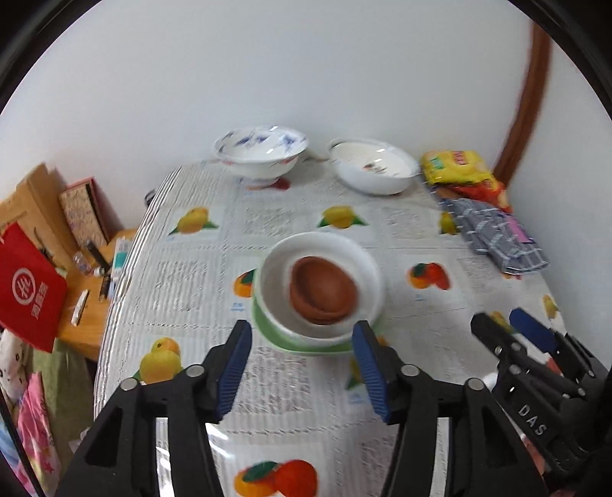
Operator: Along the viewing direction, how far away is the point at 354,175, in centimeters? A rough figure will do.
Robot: 40 centimeters
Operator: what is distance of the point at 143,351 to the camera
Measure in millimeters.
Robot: 224 millimeters
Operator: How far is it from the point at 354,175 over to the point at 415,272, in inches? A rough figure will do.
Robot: 8 inches
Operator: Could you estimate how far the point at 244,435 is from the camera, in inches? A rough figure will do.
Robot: 7 inches
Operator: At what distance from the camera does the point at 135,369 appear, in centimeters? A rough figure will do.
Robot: 21 centimeters
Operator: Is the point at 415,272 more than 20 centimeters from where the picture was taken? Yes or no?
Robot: Yes
